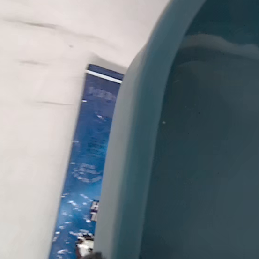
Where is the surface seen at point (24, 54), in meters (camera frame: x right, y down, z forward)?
(-0.100, -0.068, 0.289)

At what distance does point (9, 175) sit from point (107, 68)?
0.13 meters

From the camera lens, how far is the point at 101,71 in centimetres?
30.5

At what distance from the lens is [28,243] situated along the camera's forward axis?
0.29 meters

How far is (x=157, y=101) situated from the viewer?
0.07 meters

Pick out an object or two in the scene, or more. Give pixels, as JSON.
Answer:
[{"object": "box", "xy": [159, 43]}]

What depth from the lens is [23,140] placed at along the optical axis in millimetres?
288

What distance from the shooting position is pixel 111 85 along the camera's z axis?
0.31m

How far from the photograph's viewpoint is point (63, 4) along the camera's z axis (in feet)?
1.00

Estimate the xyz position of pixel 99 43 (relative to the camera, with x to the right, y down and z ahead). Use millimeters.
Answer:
(-32, -84, 317)

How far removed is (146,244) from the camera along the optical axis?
0.430ft

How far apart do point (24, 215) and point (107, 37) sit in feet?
0.59

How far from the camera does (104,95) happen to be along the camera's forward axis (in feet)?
0.98
